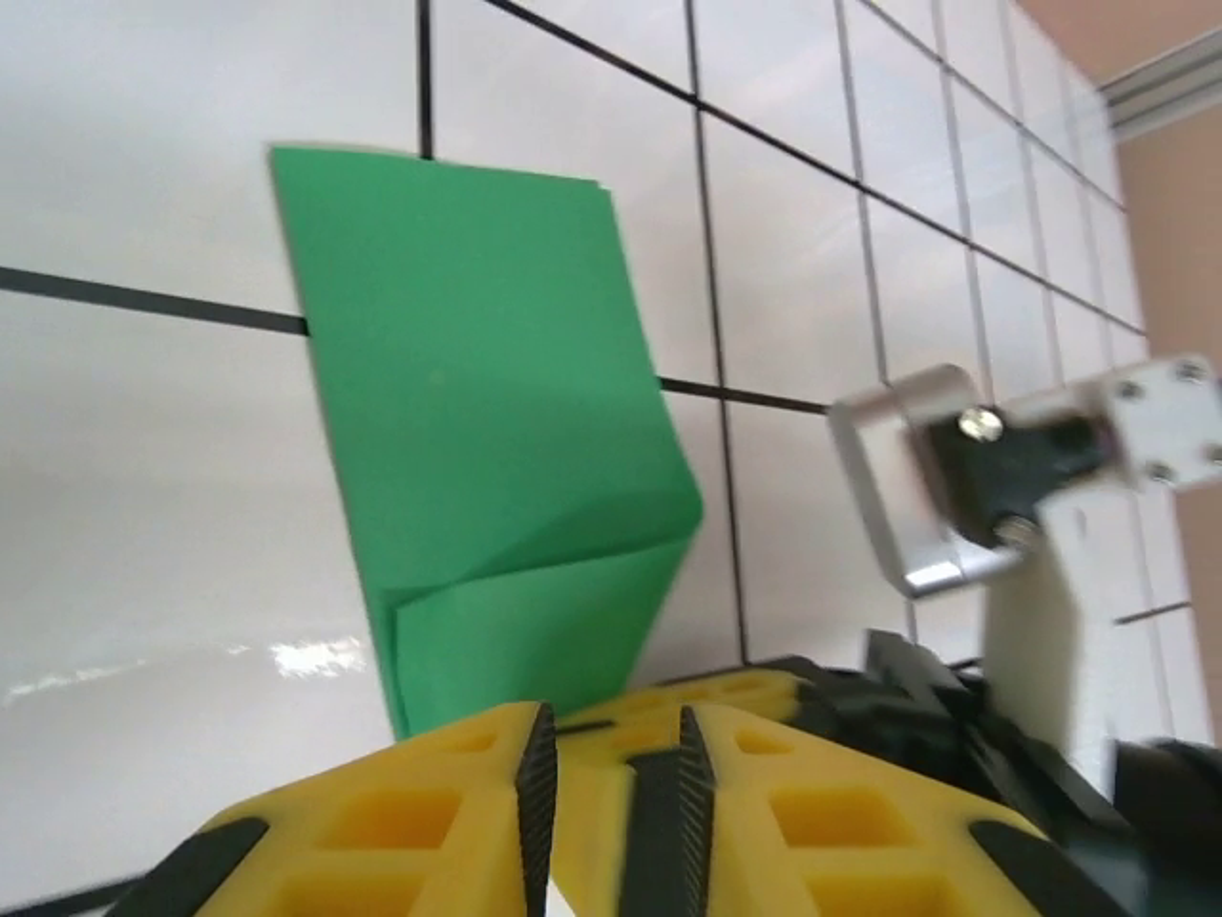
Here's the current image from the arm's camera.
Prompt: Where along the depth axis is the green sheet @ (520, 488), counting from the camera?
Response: about 18.2 cm

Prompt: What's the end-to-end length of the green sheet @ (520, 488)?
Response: about 13.4 cm

